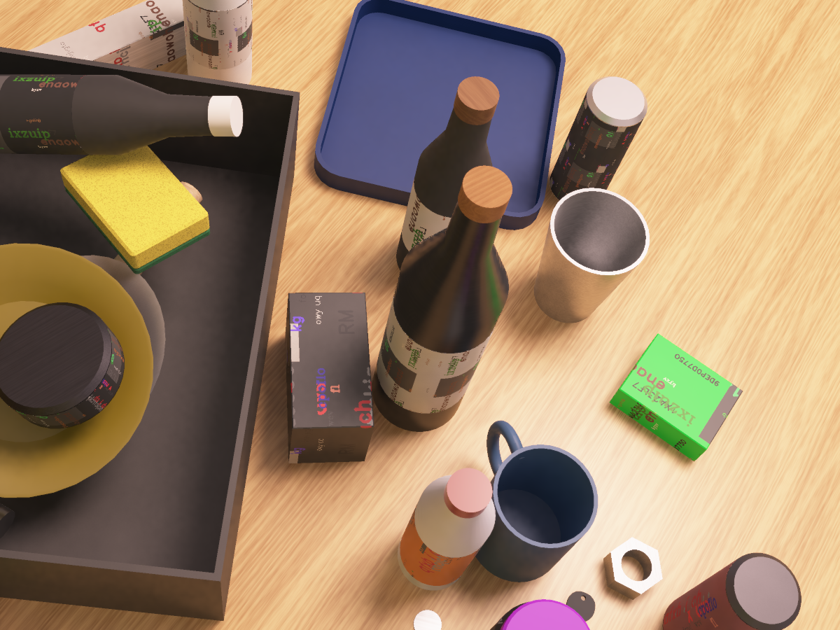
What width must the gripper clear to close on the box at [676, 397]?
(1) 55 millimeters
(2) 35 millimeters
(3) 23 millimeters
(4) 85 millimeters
4
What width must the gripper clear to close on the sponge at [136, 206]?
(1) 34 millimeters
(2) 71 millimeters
2
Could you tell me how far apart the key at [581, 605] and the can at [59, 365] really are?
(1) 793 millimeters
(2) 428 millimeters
2
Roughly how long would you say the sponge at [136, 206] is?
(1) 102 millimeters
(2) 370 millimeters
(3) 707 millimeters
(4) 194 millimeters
1
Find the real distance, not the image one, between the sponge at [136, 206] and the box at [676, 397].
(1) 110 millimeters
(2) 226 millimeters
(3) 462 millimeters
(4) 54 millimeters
3
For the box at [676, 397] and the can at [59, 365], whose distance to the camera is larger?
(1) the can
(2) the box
2
